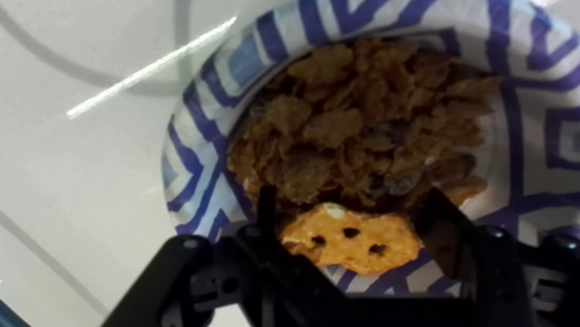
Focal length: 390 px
Input: So is the blue-and-white patterned paper bowl at 188,148 further from the camera than 8in, would you say?
Output: no
Input: Which of these is closer to the viewer: point 448,266 or point 148,114?
Output: Closer: point 448,266
Input: At what distance from the camera does the orange cracker at 357,243 appear (inches)?
Output: 6in or so.
Input: Find the real distance, not the image one, between the blue-and-white patterned paper bowl at 188,148 and the orange cracker at 357,243. Report lengths in inches.
Output: 3in
Input: What's the camera depth reading for point 12,64 (inches)?
Output: Looks like 6in.
